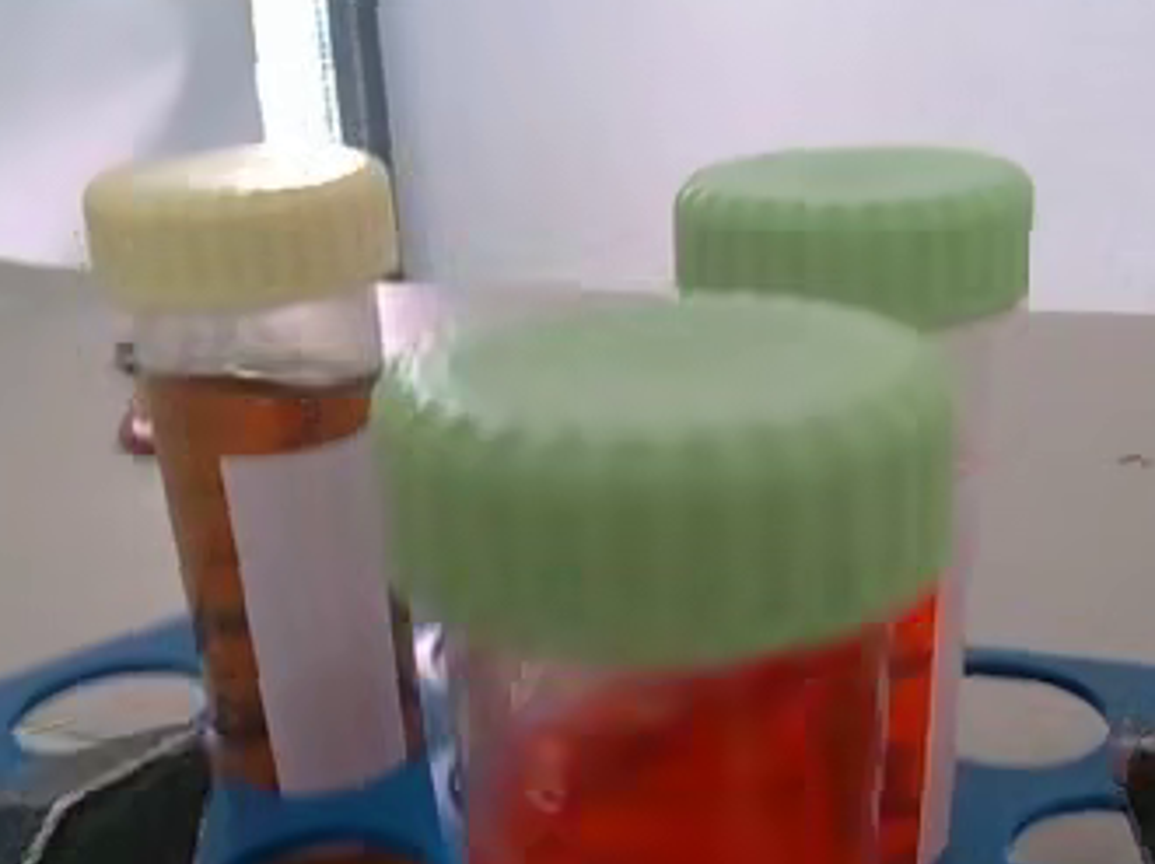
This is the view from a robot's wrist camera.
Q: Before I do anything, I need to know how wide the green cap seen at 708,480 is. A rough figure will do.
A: 34 millimeters
